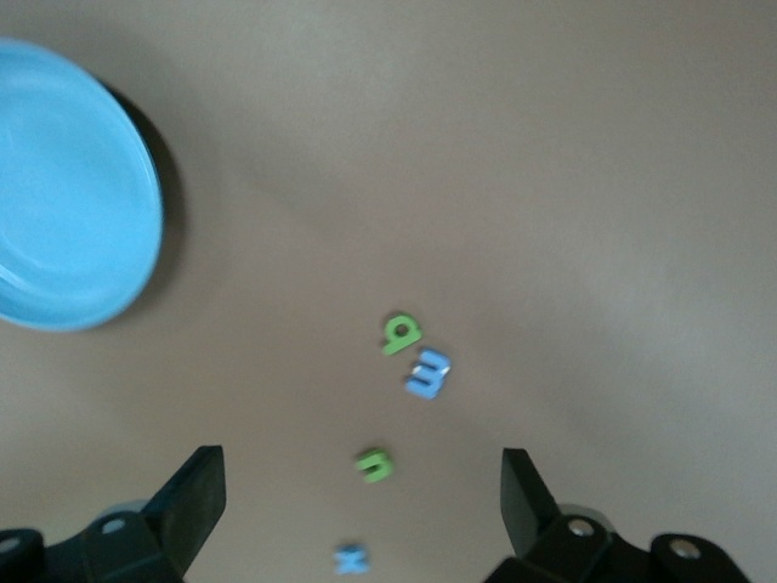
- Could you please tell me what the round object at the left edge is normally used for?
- Holding or serving food
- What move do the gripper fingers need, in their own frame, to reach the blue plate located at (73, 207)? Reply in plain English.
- Shift 9.1in to the left, 4.4in up and 7.8in forward.
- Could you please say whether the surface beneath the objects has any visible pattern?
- The surface looks plain, with only soft shading and no clear pattern.
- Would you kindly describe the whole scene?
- A plain greyish-beige surface holds a round blue plate, partly cut off at the left edge, and four small letter-shaped pieces near the middle and bottom. Two of the pieces are green and two are blue. Black gripper fingers reach in from the bottom left and bottom right.
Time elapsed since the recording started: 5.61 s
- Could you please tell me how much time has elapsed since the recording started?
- 5.61 s
